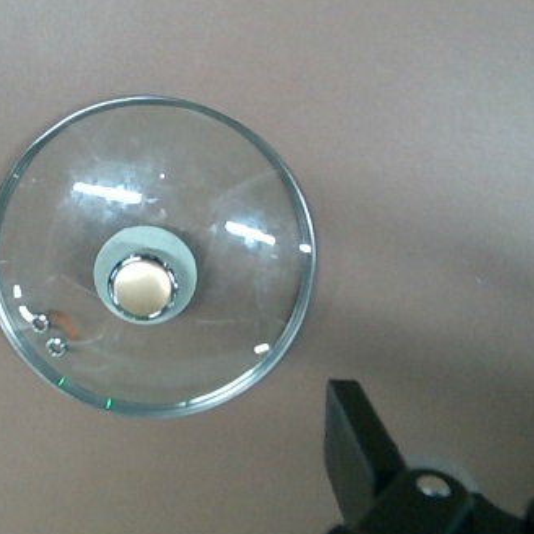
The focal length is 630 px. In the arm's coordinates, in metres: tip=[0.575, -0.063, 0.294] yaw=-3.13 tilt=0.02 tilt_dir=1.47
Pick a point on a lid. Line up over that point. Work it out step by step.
Lid: pixel (152, 256)
Going straight down, the gripper lands at: (168, 218)
Error right in the image: about -0.009 m
Error up in the image: about -0.018 m
Image right, in the arm's axes = (cos(yaw), sin(yaw)) = (cos(-3.13), sin(-3.13)) = (-1.000, -0.012)
Image up, in the arm's axes = (-sin(yaw), cos(yaw)) = (0.012, -1.000)
Move = error right * image right + error up * image up = -0.009 * (-1.000, -0.012) + (-0.018) * (0.012, -1.000) = (0.009, 0.018) m
Goal = tip + move = (0.575, -0.063) + (0.009, 0.018) = (0.584, -0.045) m
Length of the move = sqrt(0.009^2 + 0.018^2) = 0.02012 m
Lined up before moving (within 0.02 m)? 0.02012 >= 0.02, so no
